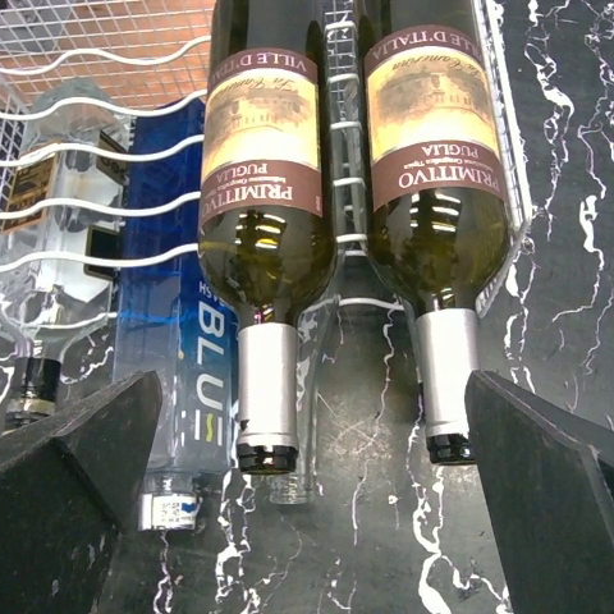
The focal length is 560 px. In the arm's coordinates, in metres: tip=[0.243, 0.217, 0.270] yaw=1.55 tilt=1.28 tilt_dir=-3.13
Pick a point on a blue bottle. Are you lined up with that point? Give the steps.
Blue bottle: pixel (172, 320)
Going straight down, the gripper lands at: (349, 487)
Error right in the image ≈ -0.106 m
Error up in the image ≈ 0.095 m
Image right, in the arm's axes = (cos(yaw), sin(yaw)) = (cos(1.55), sin(1.55)) = (0.021, 1.000)
Image up, in the arm's axes = (-sin(yaw), cos(yaw)) = (-1.000, 0.021)
Move = error right × image right + error up × image up = -0.106 × (0.021, 1.000) + 0.095 × (-1.000, 0.021) = (-0.097, -0.104) m
Goal = tip + move = (0.243, 0.217) + (-0.097, -0.104) = (0.146, 0.113) m
Length of the move = √((-0.097)² + (-0.104)²) = 0.142 m
Lined up (within 0.02 m)? 0.142 ≥ 0.02, so no
